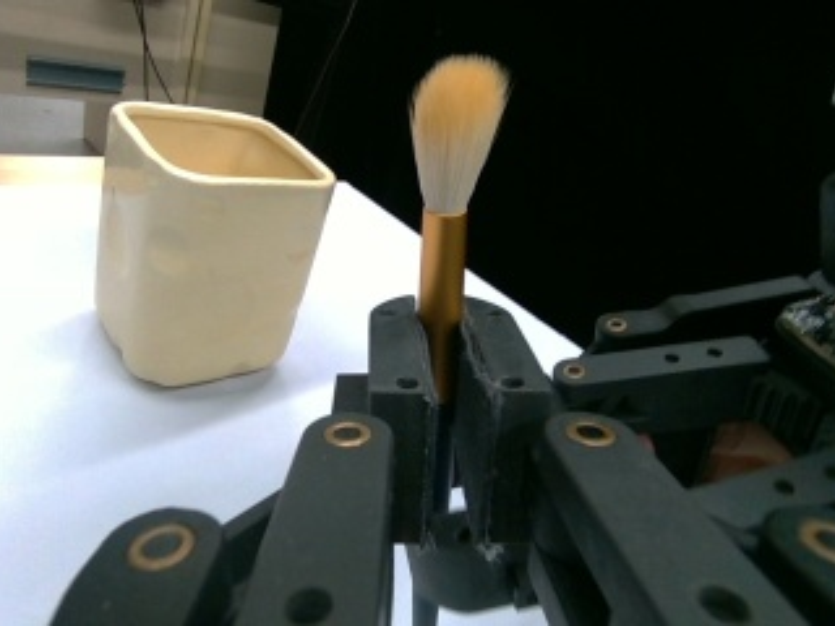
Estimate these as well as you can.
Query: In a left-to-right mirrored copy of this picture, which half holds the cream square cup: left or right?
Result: right
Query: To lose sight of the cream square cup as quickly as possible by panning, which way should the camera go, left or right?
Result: right
